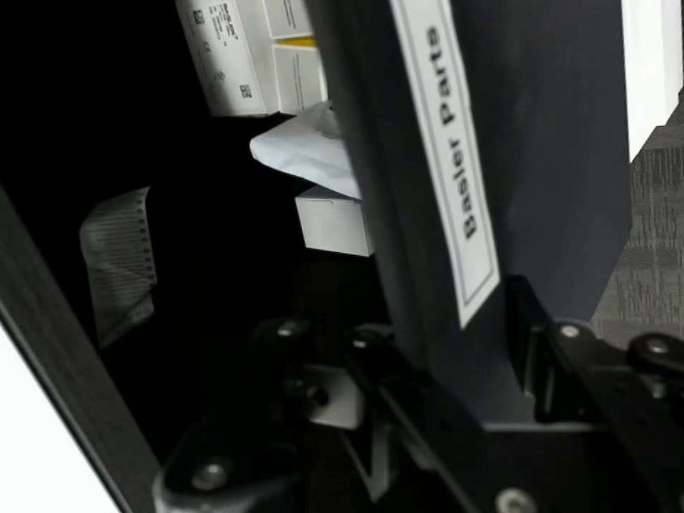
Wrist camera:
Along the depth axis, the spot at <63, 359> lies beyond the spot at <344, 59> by 3.1 inches.
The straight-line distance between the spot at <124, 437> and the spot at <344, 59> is 6.3 inches.
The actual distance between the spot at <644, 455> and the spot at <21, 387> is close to 7.1 inches.
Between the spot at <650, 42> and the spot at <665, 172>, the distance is 22.4 inches.
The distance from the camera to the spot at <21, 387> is 7.0 inches.
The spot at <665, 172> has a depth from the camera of 46.9 inches.
